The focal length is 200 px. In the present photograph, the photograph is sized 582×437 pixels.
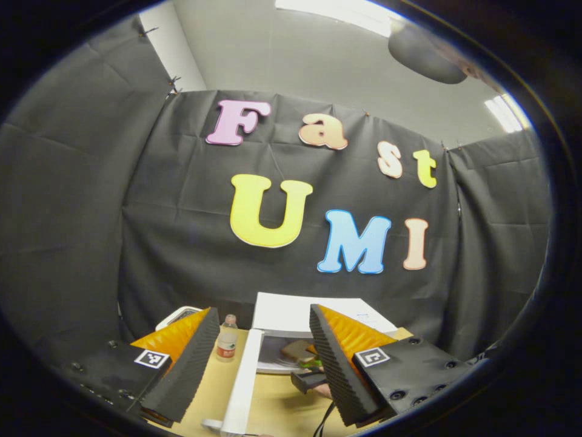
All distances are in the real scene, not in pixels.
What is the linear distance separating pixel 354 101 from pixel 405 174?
5.414 ft

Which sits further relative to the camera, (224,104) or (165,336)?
(224,104)

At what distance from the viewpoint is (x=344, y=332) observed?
0.101m

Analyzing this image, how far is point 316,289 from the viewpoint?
0.824 m

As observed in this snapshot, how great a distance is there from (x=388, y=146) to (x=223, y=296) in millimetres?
1346

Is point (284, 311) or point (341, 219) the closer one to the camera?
point (284, 311)

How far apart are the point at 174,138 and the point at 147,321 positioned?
3.545ft

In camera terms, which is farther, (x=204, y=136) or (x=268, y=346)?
(x=204, y=136)

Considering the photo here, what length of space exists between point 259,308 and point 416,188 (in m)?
1.156

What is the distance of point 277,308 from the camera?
560 millimetres

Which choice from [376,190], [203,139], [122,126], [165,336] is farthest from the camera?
[376,190]

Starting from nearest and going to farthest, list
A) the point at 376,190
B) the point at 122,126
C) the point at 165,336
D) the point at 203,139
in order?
1. the point at 165,336
2. the point at 122,126
3. the point at 203,139
4. the point at 376,190

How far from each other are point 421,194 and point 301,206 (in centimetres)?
82.2

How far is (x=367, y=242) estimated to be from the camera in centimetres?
90.2

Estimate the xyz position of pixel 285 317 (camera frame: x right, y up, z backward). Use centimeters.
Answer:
(-0.8, -32.8, -50.0)

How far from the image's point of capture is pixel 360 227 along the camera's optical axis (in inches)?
35.76

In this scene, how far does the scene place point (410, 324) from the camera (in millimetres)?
838

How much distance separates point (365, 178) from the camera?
97.1cm

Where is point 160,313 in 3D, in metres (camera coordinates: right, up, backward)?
(-0.598, -0.515, -0.655)

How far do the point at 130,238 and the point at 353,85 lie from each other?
269.4 cm

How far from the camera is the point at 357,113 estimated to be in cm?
111.6

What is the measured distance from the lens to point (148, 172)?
0.714 m

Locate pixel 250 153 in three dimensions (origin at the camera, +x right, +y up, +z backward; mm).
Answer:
(-193, 362, -889)
